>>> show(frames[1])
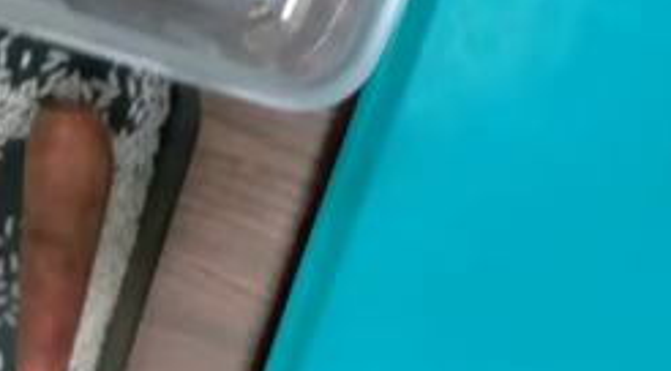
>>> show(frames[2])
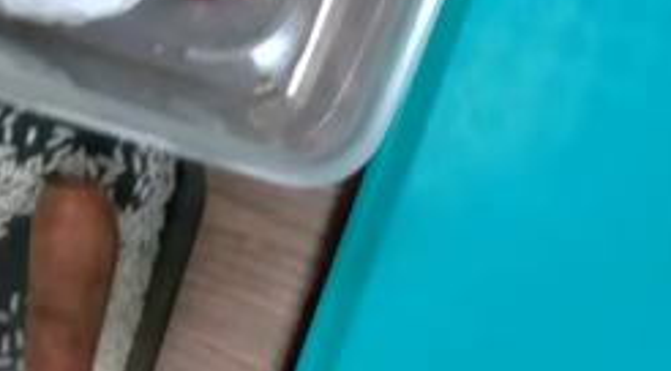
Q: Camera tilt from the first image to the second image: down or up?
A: up
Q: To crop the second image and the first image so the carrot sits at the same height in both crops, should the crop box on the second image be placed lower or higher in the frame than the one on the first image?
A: lower
